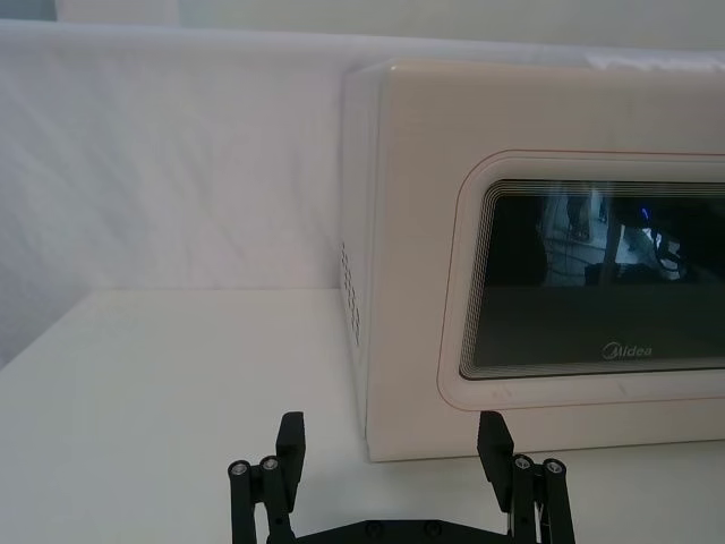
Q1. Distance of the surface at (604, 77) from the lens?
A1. Looks like 211 millimetres.

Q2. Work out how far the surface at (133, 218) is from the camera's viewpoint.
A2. That's 524 millimetres.

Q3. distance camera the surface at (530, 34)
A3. 588 millimetres or so.

